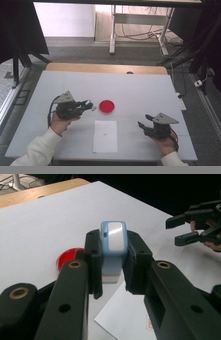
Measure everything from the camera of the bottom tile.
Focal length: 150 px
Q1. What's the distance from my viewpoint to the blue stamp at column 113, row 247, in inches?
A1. 4 in.

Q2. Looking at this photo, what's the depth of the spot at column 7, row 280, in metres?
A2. 0.21 m.

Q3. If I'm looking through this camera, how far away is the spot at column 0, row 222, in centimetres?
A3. 30 cm.

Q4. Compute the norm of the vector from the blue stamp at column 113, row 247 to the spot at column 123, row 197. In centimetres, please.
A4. 49 cm.

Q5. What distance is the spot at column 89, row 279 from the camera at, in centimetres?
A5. 9 cm.

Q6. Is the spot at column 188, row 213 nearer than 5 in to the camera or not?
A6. No.

